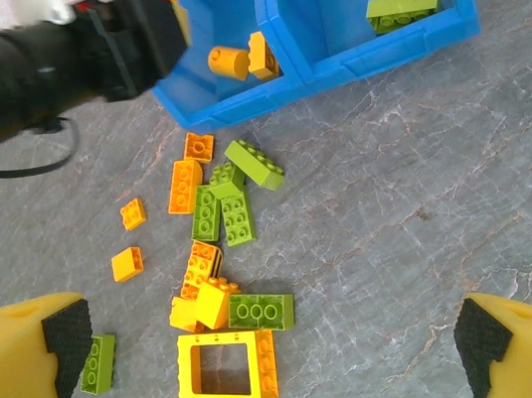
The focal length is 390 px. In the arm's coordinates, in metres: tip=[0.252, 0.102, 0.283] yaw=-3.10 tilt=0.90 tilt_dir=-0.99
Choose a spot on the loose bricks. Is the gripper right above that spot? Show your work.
Loose bricks: pixel (223, 217)
Where the gripper would land: (452, 286)
Error right in the picture ≈ -0.235 m
Error up in the picture ≈ 0.074 m
Picture right, in the arm's axes = (cos(yaw), sin(yaw)) = (cos(-3.10), sin(-3.10)) = (-0.999, -0.042)
Picture up, in the arm's axes = (-sin(yaw), cos(yaw)) = (0.042, -0.999)
Move = error right · picture right + error up · picture up = -0.235 · (-0.999, -0.042) + 0.074 · (0.042, -0.999) = (0.238, -0.064) m
Goal = tip + move = (0.252, 0.102) + (0.238, -0.064) = (0.490, 0.038) m
Length of the move = √(0.238² + (-0.064)²) = 0.246 m
Lined up (within 0.02 m)? 0.246 ≥ 0.02, so no
